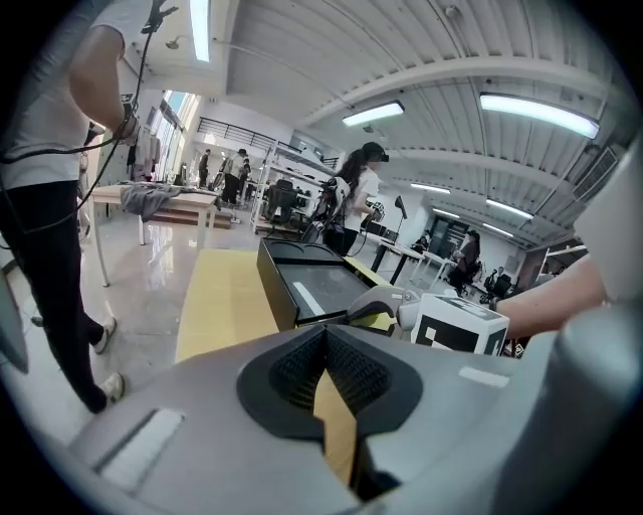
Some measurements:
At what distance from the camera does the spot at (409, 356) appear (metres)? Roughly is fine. 0.06 metres, roughly.
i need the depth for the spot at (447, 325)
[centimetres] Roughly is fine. Maybe 12 centimetres.
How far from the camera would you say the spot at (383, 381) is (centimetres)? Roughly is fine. Roughly 6 centimetres from the viewpoint.
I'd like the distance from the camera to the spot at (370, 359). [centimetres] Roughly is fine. Roughly 7 centimetres.
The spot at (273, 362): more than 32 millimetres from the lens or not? yes
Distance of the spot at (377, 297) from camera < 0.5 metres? yes
